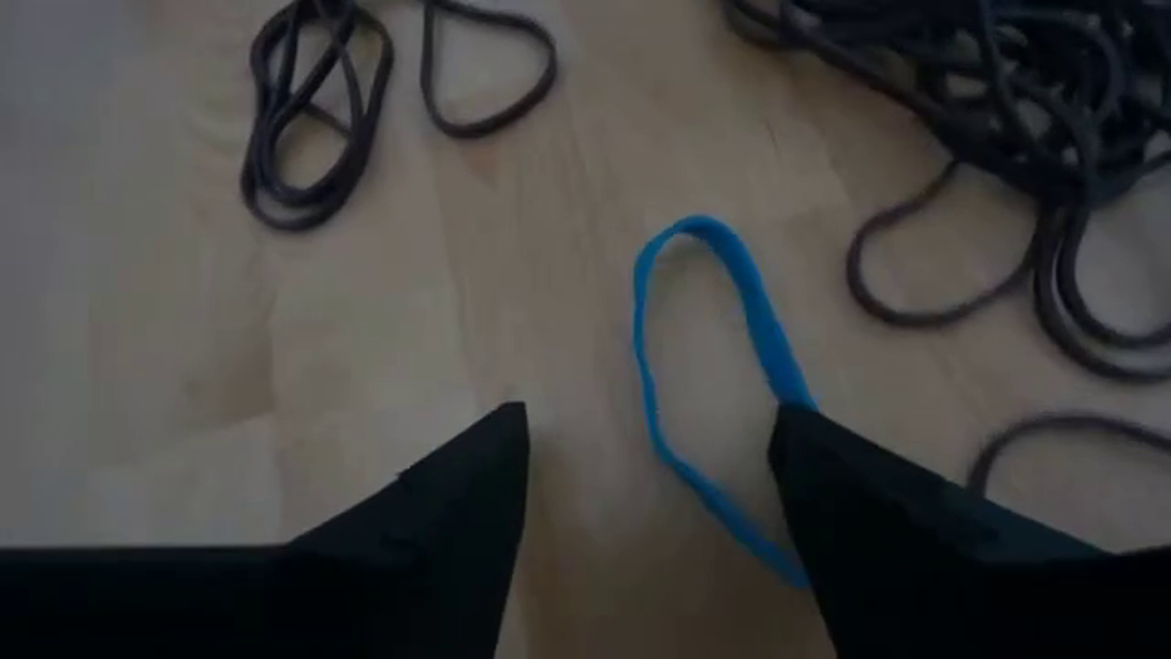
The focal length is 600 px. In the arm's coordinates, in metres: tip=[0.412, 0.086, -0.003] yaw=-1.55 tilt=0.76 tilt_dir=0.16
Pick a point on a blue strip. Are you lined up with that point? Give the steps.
Blue strip: at (701, 227)
Going straight down, the gripper lands at: (648, 434)
Offset right in the image ≈ 0.012 m
Offset up in the image ≈ 0.041 m
Image right, in the arm's axes = (cos(yaw), sin(yaw)) = (cos(-1.55), sin(-1.55)) = (0.021, -1.000)
Image up, in the arm's axes = (-sin(yaw), cos(yaw)) = (1.000, 0.021)
Move = offset right × image right + offset up × image up = 0.012 × (0.021, -1.000) + 0.041 × (1.000, 0.021) = (0.041, -0.011) m
New position = tip + move = (0.412, 0.086) + (0.041, -0.011) = (0.453, 0.075) m
Length of the move = √(0.041² + (-0.011)²) = 0.042 m
Lined up (within 0.02 m)? 0.042 ≥ 0.02, so no
